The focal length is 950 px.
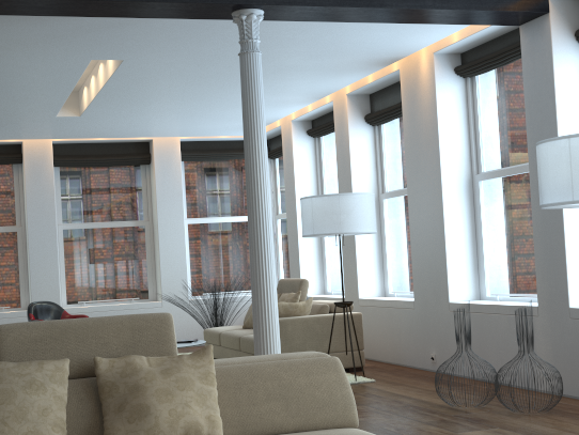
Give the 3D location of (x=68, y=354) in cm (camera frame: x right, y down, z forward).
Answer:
(-95, 59, 402)

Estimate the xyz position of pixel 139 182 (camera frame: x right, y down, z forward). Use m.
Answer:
(-2.20, -0.52, 13.78)

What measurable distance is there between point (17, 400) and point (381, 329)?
6.87m

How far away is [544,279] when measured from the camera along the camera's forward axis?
24.4 feet

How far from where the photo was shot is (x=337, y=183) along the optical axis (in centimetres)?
1217

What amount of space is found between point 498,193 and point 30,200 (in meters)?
6.89

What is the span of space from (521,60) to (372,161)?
137 inches

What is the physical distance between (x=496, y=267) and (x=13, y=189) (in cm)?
734

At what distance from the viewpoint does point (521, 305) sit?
7.81 metres

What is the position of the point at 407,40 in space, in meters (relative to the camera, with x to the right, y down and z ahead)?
(1.02, -1.54, 8.32)

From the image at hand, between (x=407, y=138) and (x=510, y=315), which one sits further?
(x=407, y=138)

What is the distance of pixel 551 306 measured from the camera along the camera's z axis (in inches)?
290

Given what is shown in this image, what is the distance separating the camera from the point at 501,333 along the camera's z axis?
26.3ft

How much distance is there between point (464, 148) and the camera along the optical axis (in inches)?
354

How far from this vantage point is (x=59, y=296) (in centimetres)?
1291

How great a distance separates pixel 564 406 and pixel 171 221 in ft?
25.4

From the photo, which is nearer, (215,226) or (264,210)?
(264,210)

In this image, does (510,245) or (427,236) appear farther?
(427,236)

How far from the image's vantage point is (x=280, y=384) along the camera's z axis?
422cm

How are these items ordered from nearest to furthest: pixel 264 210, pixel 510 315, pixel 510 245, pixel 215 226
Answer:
pixel 264 210
pixel 510 315
pixel 510 245
pixel 215 226

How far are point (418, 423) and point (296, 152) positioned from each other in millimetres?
6638

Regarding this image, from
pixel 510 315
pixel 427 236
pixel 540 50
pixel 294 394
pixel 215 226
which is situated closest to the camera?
pixel 294 394

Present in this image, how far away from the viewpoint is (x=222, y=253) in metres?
14.1
